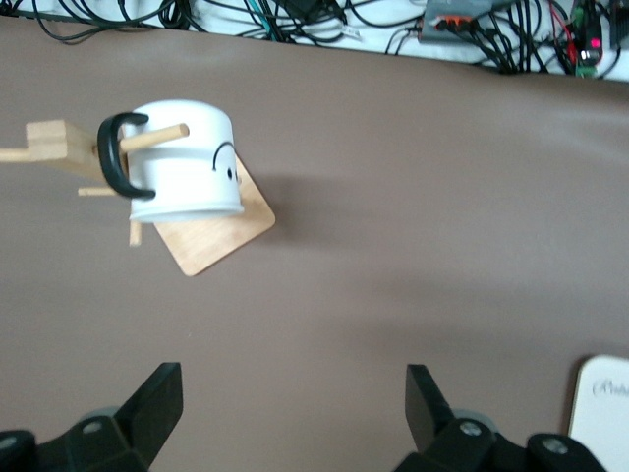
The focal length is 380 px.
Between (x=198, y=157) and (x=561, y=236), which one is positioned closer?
(x=198, y=157)

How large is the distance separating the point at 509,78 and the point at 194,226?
1.746ft

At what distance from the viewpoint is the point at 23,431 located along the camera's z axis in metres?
0.103

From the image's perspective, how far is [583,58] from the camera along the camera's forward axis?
1.831 ft

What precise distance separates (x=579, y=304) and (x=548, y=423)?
0.183 m

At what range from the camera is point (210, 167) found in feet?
0.992

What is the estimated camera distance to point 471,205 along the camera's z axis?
0.575 m

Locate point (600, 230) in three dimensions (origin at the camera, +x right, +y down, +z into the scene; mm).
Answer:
(428, -15, 571)

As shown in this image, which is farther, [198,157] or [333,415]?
[333,415]

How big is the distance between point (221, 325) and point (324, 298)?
0.529 ft

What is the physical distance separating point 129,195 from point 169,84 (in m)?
0.381

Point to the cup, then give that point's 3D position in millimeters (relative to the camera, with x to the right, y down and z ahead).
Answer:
(182,162), at (-104, -59, 292)

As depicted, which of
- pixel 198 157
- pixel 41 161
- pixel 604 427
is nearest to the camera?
pixel 41 161

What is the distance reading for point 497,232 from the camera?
1.880ft

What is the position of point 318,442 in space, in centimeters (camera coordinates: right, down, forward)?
(0.2, 30.2, 56.7)

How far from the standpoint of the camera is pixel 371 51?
0.595m

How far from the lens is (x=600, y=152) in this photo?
57.4cm

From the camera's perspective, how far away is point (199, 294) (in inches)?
22.71
